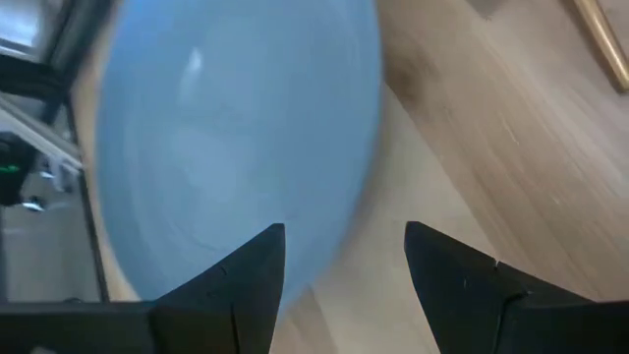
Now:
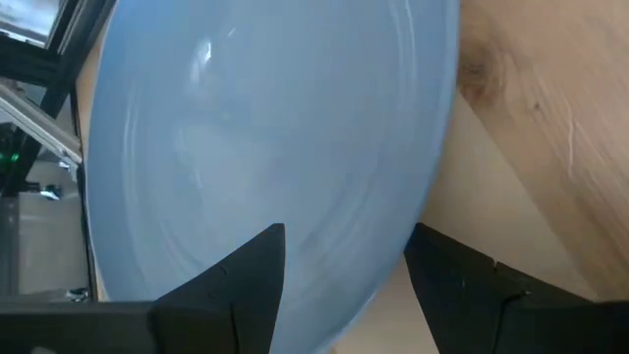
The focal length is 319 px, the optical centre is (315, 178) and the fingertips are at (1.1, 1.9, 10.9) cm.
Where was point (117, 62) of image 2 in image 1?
[117, 74]
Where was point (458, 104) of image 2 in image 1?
[392, 103]
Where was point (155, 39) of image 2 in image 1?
[151, 53]
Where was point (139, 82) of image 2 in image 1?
[138, 91]
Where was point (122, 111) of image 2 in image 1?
[124, 119]
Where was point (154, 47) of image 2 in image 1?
[151, 60]
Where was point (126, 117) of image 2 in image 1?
[128, 124]
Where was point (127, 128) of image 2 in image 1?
[129, 133]
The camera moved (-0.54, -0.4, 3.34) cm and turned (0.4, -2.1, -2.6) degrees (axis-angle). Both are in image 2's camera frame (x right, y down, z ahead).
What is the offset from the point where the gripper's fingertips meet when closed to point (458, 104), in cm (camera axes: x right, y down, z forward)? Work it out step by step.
Same point in image 1: (392, 103)
Lens distortion: small
Corrected for the turn = (392, 103) rotated by (-0.4, 2.1, 2.6) degrees = (408, 108)
Shift in x = 408 - 458 = -50 px
Pixels from centre = 408 - 315 = 93 px
Depth = (focal length · move right - pixels from centre · move ahead) / shift = (319 · (-0.54) - 93 · 3.34) / (-50) = (-172.26 - 310.62) / (-50) = -482.88 / (-50) = 9.7 cm
Right of the camera = (x - centre x) · depth / focal length = (458 - 315) · 9.7 / 319 = 4.3 cm
Down from the camera = (y - centre y) · depth / focal length = (104 - 178) · 9.7 / 319 = -2.3 cm
From the fingertips = (right, down, depth) - fingertips = (4.3, -2.3, 9.7) - (1.1, 1.9, 10.9) = (3.2, -4.2, -1.2) cm
Between the fingers? no
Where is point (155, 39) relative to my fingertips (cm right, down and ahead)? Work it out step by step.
Same point in image 1: (151, 53)
Lens distortion: small, but there's too little parallax to triangulate reliably
Depth by eye ≈ 21.1 cm
Right of the camera ≈ -10.7 cm
Down from the camera ≈ -9.3 cm
From the fingertips = (right, down, depth) - fingertips = (-10.7, -9.3, 21.1) - (1.1, 1.9, 10.9) = (-11.8, -11.2, 10.2) cm
Between the fingers? no
